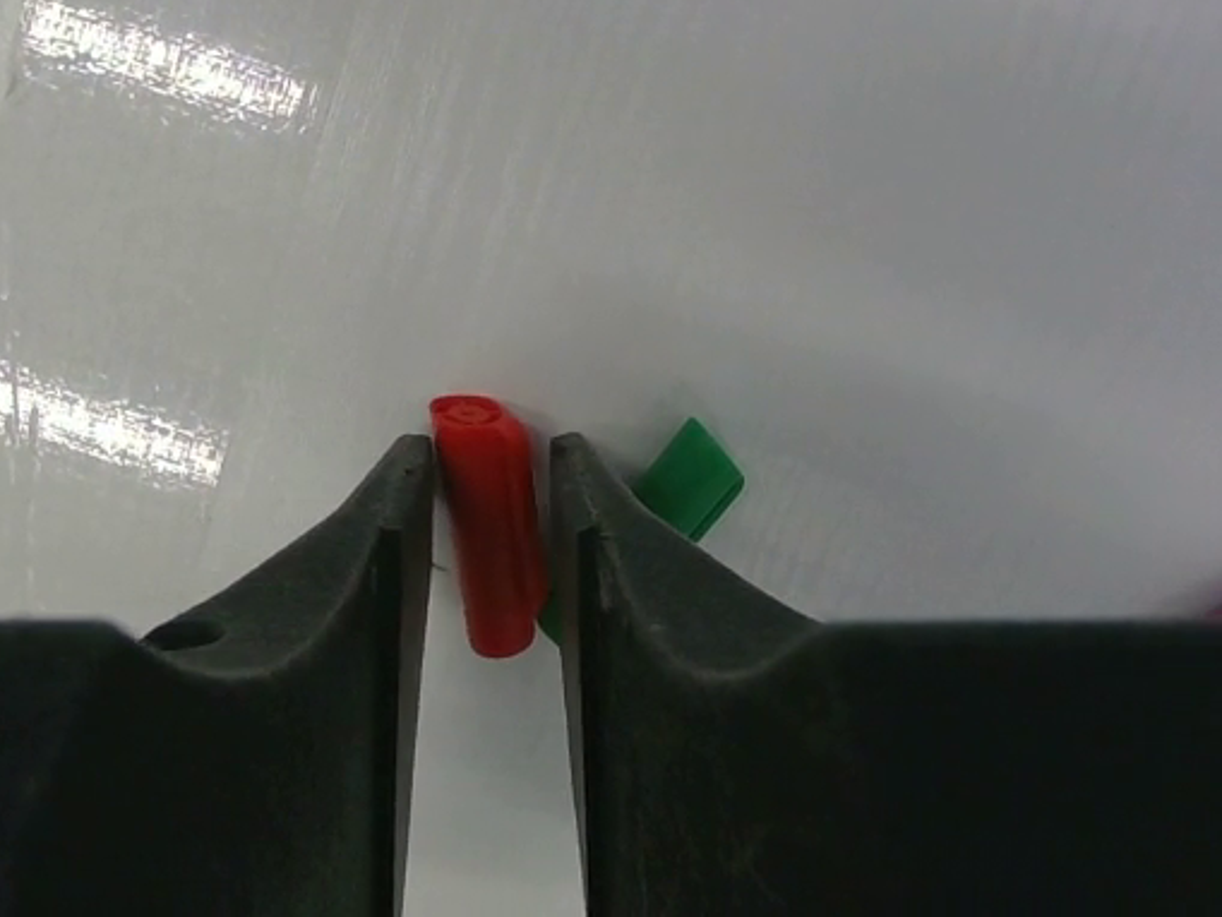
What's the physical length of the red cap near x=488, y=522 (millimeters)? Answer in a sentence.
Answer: Taking its longest dimension, the red cap near x=488, y=522 measures about 42 mm.
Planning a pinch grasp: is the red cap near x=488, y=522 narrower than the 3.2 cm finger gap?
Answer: Yes.
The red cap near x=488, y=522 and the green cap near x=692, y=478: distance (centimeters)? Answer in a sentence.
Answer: The segment joining the red cap near x=488, y=522 and the green cap near x=692, y=478 has a length of 3 cm.
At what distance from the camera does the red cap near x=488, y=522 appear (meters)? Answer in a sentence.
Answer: From the viewpoint of this photo, the red cap near x=488, y=522 is 0.14 m away.
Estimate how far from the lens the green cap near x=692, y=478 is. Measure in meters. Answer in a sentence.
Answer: The green cap near x=692, y=478 has a depth from the camera of 0.14 m.
